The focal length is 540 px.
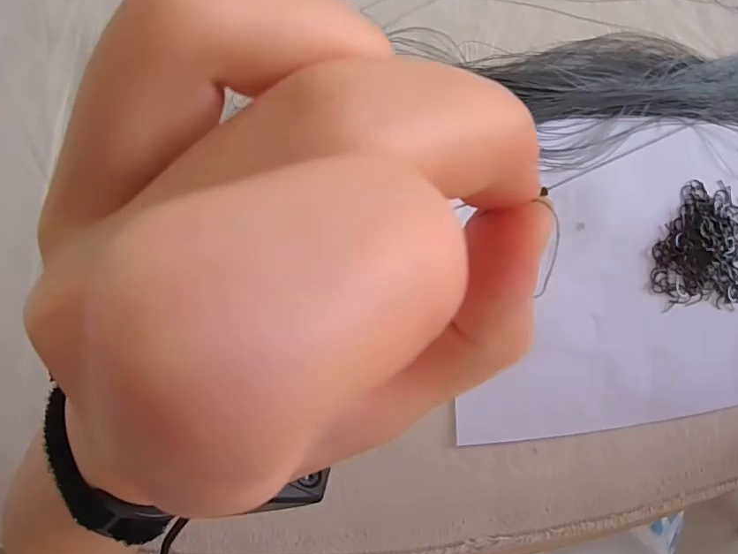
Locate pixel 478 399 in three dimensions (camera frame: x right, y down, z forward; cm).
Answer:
(5.7, 6.6, 27.9)

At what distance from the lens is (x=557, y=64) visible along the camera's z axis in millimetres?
294

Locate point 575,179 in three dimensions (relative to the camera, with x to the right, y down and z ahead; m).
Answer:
(0.117, -0.054, 0.288)

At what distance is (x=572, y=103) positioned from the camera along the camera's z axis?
289 mm

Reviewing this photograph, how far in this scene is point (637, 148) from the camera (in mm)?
287

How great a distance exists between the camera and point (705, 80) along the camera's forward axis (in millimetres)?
286

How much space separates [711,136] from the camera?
285mm

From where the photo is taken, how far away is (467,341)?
9.3 cm

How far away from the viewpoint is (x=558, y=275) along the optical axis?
0.934 ft

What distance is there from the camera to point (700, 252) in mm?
271

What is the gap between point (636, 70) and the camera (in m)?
0.289
